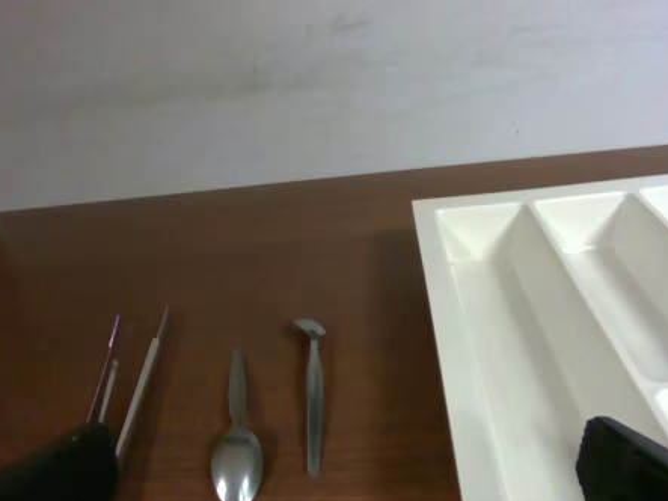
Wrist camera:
### In a straight line, how far is the spoon at x=237, y=454 from the fingertips? No need to be exact.
Estimated at 0.19 m.

### Camera distance of the tray at x=629, y=291? No need to be exact.
Around 0.37 m.

### Q: lateral offset of the tray at x=629, y=291 from the end effector's fingertips. No need to be exact.
About 0.21 m right.

